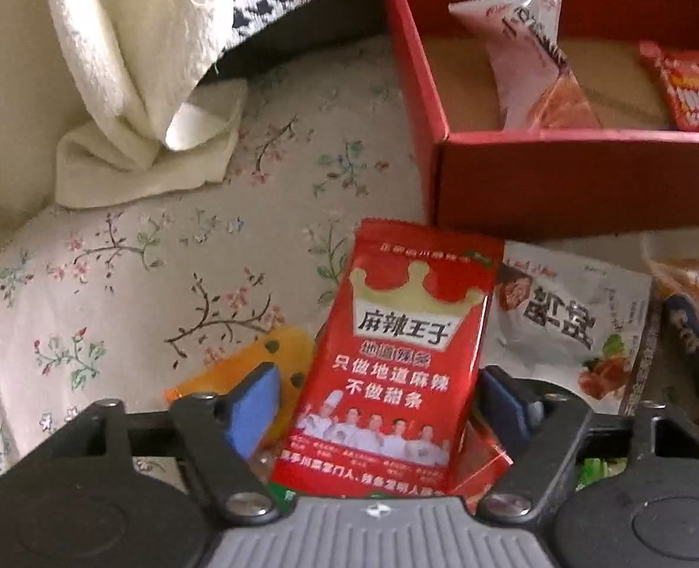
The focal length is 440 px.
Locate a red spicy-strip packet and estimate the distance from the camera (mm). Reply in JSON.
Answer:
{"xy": [404, 363], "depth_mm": 144}

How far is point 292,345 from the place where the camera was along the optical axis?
17.0 centimetres

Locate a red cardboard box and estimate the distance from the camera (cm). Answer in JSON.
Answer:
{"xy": [611, 180], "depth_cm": 14.9}

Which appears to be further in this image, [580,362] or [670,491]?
[580,362]

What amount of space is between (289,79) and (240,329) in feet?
0.58

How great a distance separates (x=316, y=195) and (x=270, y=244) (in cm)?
3.5

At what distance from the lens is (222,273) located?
20.0 centimetres

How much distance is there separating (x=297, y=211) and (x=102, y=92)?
116mm

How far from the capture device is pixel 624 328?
15.3cm

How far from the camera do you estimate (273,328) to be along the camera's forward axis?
0.18 metres

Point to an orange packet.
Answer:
[254, 359]

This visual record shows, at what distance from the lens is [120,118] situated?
19.1 centimetres

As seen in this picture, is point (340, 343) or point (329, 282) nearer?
point (340, 343)

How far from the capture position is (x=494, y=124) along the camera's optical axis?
22.4 cm

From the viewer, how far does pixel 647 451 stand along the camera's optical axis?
2.56 inches

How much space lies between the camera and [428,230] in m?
0.17

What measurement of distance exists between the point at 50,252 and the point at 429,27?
28.4 centimetres

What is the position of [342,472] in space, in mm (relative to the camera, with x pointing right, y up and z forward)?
(-3, -59, 129)

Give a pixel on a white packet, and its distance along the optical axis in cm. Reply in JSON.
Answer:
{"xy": [570, 322], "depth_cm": 15.8}

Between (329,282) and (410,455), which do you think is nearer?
(410,455)

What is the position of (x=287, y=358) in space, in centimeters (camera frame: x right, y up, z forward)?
(-2.4, -2.8, 16.6)

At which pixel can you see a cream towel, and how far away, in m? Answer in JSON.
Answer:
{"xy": [79, 38], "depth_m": 0.148}
